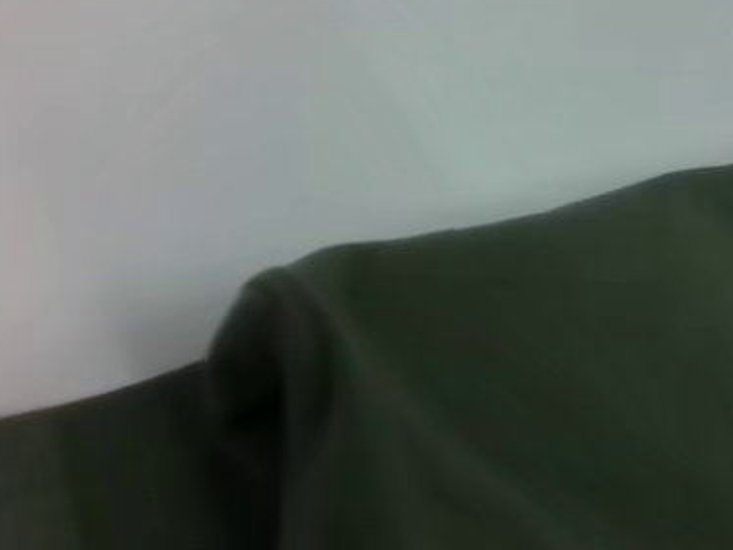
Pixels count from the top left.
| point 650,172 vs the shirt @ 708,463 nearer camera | the shirt @ 708,463 |
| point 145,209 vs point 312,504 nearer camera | point 312,504 |
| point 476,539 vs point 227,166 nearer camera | point 476,539 |
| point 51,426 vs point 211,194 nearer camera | point 51,426 |
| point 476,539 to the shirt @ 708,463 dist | 0.063 metres |
